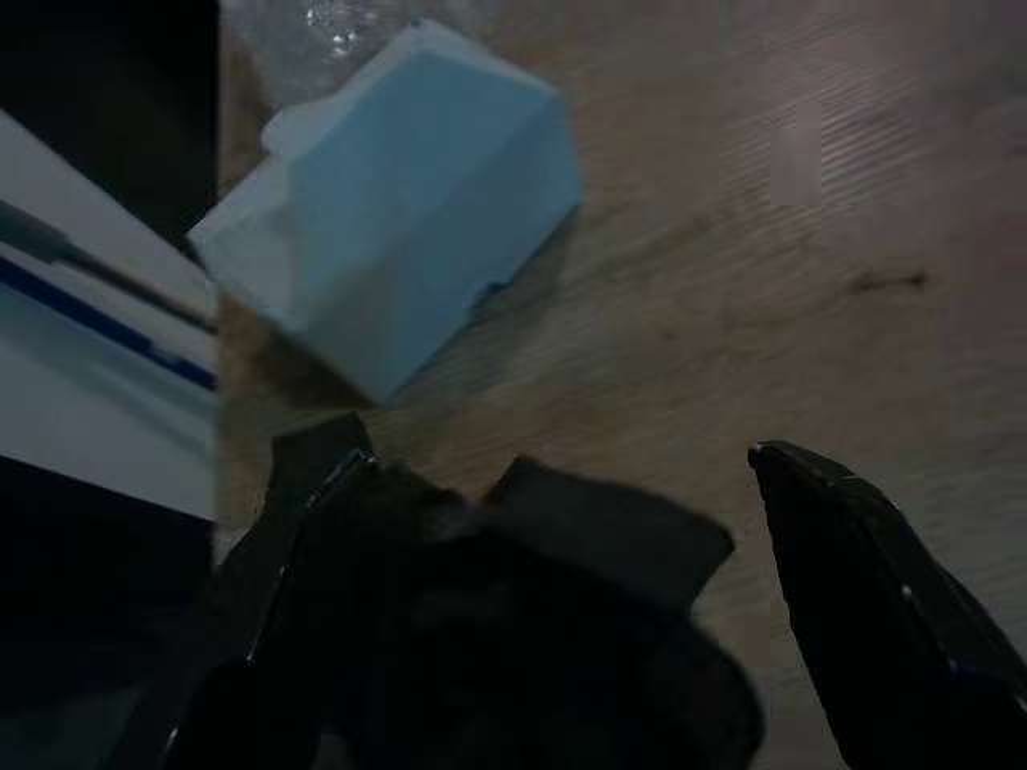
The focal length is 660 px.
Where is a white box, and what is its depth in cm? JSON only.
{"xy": [401, 271], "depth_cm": 19.2}
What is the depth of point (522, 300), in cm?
20.9
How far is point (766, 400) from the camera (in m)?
0.170
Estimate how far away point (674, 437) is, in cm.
17.3
